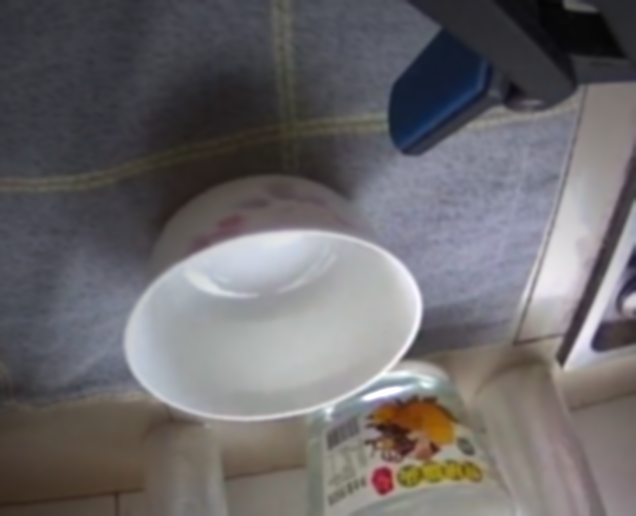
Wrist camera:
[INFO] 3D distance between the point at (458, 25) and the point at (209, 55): 6 in
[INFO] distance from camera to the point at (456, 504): 12 in
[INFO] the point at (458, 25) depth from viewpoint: 3 in
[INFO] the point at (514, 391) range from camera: 16 in
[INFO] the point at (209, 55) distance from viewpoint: 8 in
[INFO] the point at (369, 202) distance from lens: 11 in
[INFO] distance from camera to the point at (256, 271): 11 in
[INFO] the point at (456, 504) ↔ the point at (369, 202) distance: 6 in
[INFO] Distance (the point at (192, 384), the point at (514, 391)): 9 in
